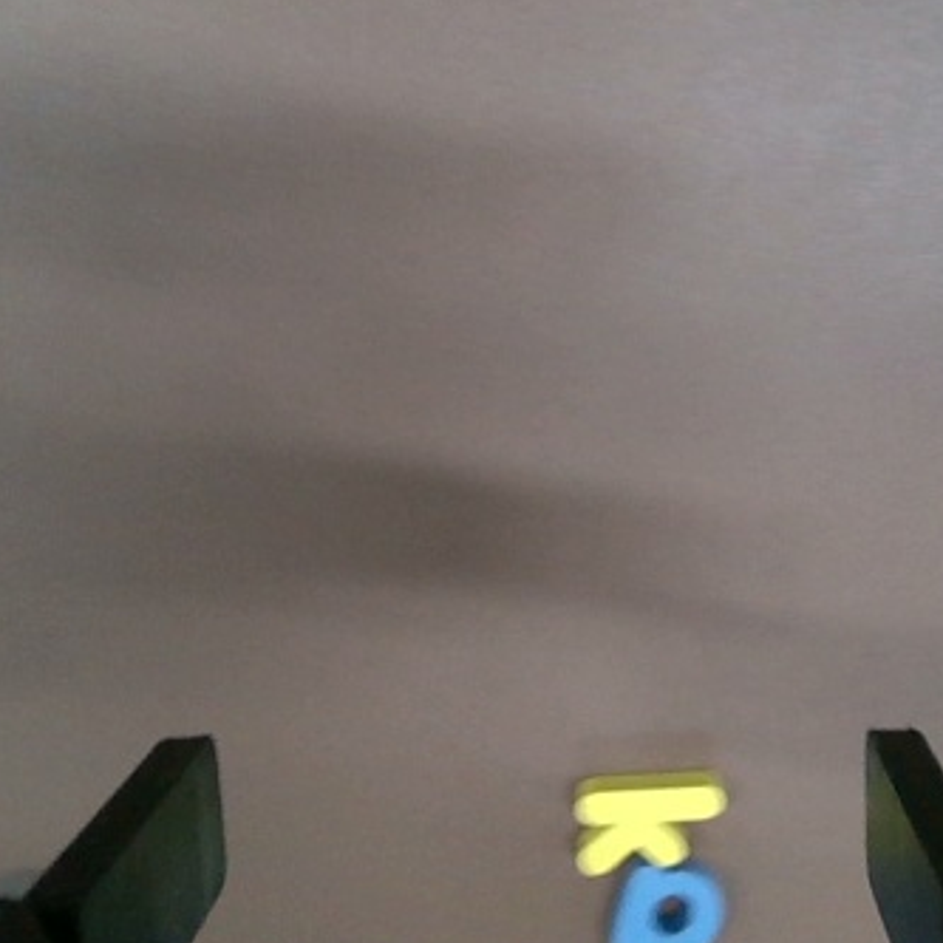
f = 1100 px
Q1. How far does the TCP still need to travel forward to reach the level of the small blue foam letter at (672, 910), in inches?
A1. 3.8 in

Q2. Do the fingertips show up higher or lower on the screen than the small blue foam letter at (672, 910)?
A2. higher

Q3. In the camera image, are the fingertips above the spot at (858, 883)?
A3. yes

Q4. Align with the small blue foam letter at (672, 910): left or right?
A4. right

